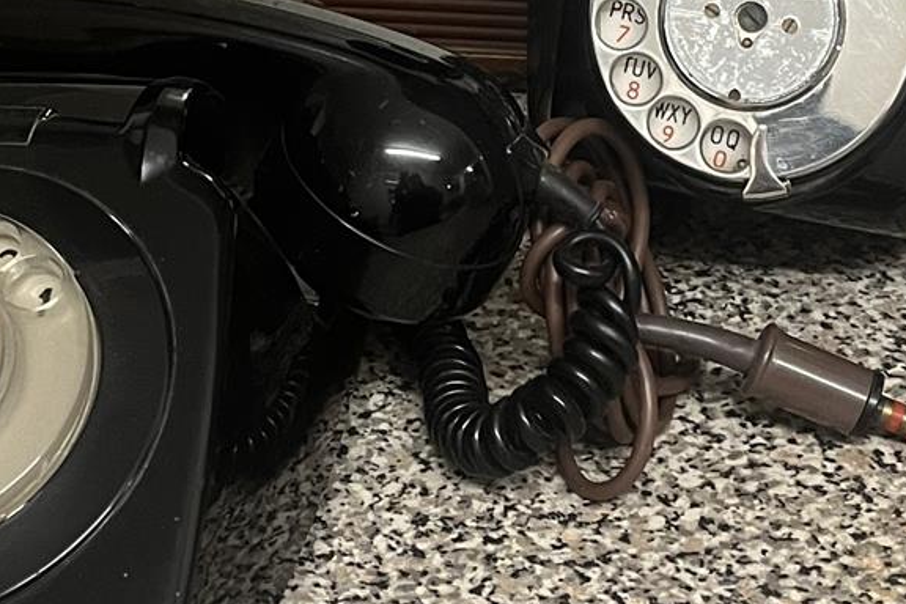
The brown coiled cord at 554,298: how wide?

Around 3.7 centimetres

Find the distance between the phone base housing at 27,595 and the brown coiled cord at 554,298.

Around 17.5 centimetres

